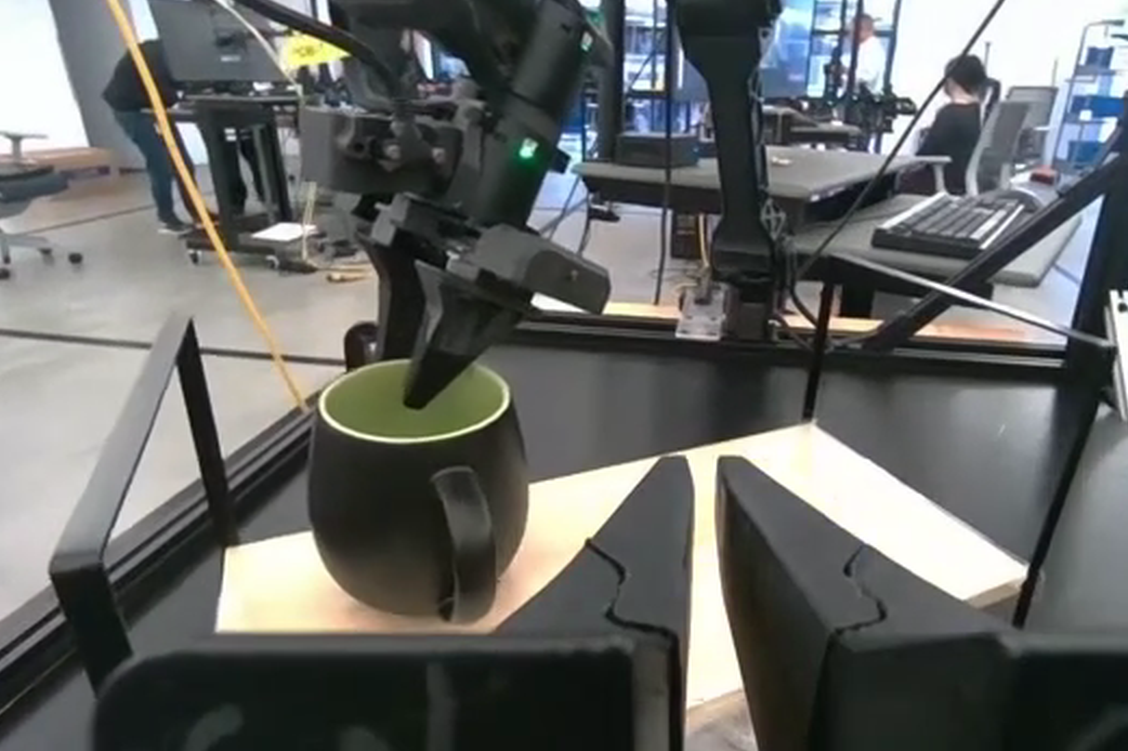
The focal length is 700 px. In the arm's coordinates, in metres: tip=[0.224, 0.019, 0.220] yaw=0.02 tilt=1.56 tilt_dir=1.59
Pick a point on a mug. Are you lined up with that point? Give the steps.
Mug: pixel (414, 470)
Where the gripper would land if lowered straight down: below the image
Offset right in the image ≈ -0.100 m
Offset up in the image ≈ 0.156 m
Image right, in the arm's axes = (cos(yaw), sin(yaw)) = (cos(0.02), sin(0.02)) = (1.000, 0.020)
Image up, in the arm's axes = (-sin(yaw), cos(yaw)) = (-0.020, 1.000)
Move = offset right * image right + offset up * image up = -0.100 * (1.000, 0.020) + 0.156 * (-0.020, 1.000) = (-0.103, 0.154) m
Target = tip + move = (0.224, 0.019) + (-0.103, 0.154) = (0.121, 0.173) m
Length of the move = sqrt((-0.103)^2 + 0.154^2) = 0.185 m
Lined up (within 0.02 m)? 0.185 >= 0.02, so no
